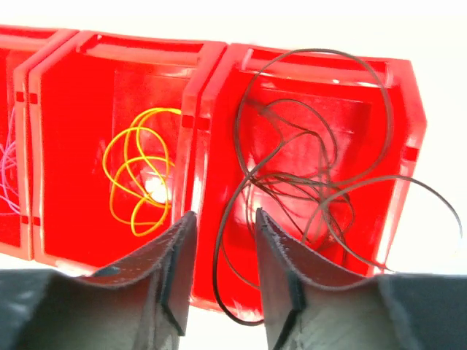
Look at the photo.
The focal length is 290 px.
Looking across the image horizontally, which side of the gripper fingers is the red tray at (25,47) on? left
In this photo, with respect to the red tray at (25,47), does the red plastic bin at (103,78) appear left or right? right
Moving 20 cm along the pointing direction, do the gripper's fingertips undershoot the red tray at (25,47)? nope
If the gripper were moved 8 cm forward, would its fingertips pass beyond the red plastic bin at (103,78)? nope
